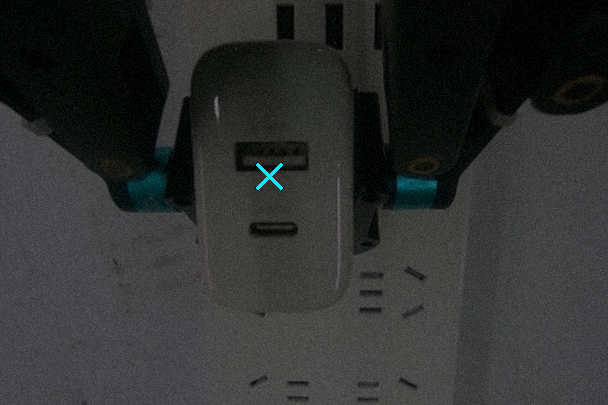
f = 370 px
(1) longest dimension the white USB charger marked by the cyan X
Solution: Looks like 54 millimetres.
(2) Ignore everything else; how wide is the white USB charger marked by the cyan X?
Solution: Maybe 31 millimetres.
